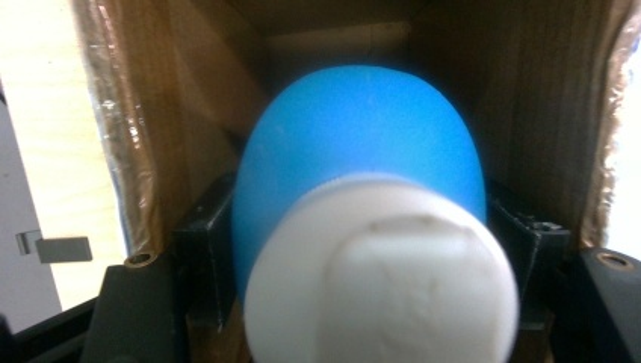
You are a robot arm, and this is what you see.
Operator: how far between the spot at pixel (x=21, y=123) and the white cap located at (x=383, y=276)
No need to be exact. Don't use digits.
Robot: thirty-two centimetres
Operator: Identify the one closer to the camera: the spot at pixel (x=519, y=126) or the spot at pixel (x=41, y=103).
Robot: the spot at pixel (x=519, y=126)
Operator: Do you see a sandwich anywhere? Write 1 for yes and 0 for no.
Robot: 0
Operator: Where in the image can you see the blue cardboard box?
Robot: not in the image
